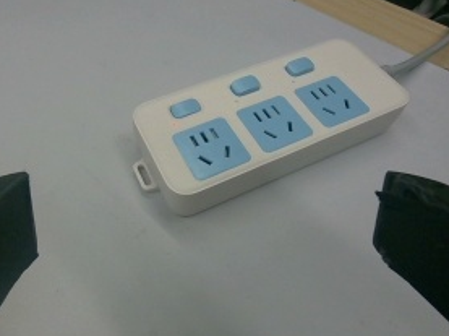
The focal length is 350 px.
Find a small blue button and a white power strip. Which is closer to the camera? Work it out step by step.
Small blue button: pixel (300, 65), depth ≈ 22.8 cm
White power strip: pixel (229, 133), depth ≈ 20.1 cm
Compare the depths: 20.1 < 22.8
Answer: white power strip
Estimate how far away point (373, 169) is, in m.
0.222
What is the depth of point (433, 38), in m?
0.320
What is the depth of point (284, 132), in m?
0.201
